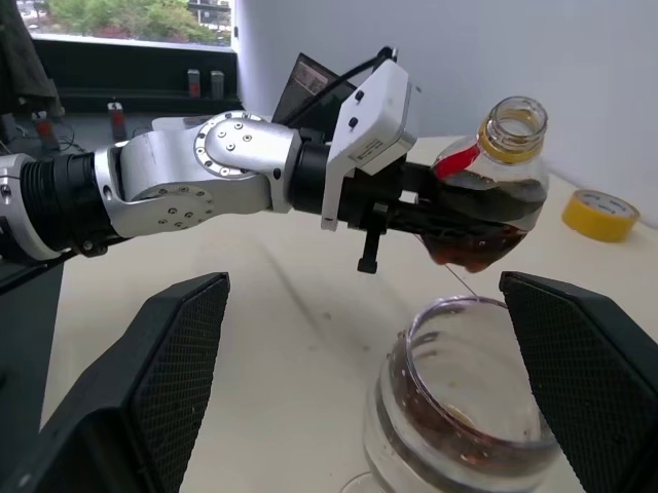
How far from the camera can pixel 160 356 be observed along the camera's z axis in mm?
64

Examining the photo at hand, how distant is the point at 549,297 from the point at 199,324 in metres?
0.07

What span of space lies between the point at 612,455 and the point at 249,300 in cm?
32.7

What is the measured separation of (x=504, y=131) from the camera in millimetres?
189

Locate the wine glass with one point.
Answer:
(463, 411)

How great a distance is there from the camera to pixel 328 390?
0.30m

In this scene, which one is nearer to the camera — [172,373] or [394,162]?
[172,373]

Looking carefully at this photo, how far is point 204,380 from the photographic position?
8.3 centimetres

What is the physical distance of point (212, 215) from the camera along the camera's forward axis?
263 mm

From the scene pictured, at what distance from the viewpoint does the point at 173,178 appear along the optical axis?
23.5 cm

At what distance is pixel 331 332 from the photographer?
35.3cm

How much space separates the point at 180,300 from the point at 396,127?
138 millimetres

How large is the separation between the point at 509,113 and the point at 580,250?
1.352ft

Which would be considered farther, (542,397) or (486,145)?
(486,145)

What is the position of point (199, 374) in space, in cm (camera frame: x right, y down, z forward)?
(-2.5, 2.6, 8.1)

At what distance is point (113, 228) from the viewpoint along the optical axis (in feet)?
0.83

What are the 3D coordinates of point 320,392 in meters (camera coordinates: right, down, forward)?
(-0.004, 0.113, 0.303)

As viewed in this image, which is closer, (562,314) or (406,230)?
(562,314)
